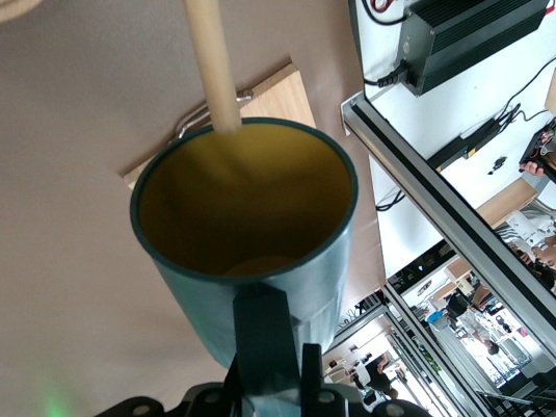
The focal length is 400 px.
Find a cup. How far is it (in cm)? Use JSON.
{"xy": [243, 214], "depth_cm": 19.2}
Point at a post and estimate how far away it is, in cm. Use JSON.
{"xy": [209, 53], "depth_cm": 12.7}
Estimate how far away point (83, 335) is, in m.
0.686
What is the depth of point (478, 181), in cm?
135.9
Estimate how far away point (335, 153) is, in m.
0.154
